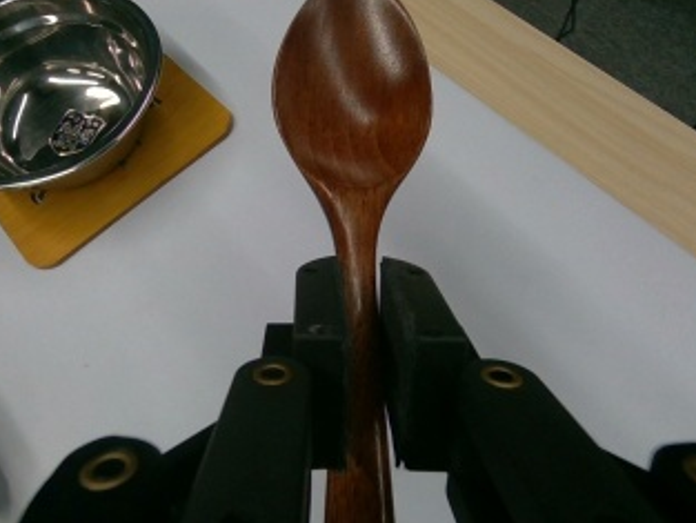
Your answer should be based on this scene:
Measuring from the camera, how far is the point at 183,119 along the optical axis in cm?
28.2

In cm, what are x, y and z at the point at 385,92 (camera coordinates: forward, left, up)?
(10.0, -0.8, 3.5)

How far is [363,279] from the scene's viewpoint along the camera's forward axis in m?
0.096

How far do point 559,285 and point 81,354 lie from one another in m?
0.242

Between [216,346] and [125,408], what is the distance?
51 millimetres

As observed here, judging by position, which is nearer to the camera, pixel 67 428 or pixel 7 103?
pixel 67 428

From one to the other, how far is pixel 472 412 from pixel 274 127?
249 mm

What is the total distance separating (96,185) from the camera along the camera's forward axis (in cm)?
26.4

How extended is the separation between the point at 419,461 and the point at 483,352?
0.169m

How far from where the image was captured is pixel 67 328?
0.237 m

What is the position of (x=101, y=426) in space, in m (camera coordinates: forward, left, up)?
(0.220, 0.117, -0.078)

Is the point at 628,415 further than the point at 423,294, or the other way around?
the point at 628,415

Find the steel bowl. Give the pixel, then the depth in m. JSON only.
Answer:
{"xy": [32, 87], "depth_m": 0.275}

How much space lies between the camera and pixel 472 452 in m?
0.064

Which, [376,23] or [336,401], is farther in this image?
[376,23]

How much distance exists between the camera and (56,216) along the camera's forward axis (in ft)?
0.840

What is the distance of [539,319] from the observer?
0.799 ft

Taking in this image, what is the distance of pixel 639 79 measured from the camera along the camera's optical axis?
1.216m
